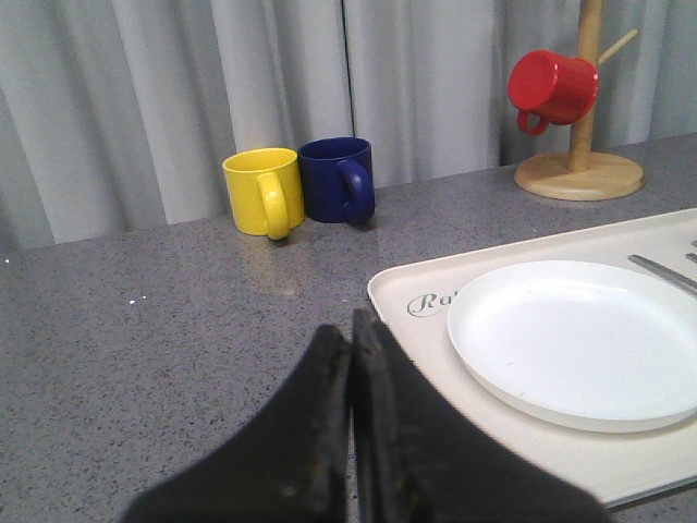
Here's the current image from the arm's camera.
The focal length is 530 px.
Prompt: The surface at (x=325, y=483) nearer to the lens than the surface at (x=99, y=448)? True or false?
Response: true

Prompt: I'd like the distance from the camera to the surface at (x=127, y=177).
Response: 0.688 meters

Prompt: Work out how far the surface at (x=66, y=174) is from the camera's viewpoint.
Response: 0.644 meters

